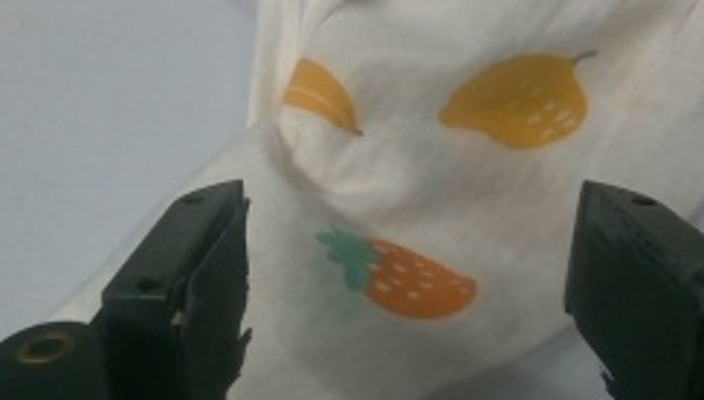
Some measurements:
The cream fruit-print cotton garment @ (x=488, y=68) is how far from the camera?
14.2 centimetres
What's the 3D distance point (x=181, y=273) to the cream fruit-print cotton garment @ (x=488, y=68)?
9.4 centimetres
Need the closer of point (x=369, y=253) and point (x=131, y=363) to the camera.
Point (x=131, y=363)
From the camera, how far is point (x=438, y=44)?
14.2 centimetres
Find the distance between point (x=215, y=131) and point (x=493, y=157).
7.4 centimetres
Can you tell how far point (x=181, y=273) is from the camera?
7.2 centimetres
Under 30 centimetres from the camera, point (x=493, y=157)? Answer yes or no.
Yes
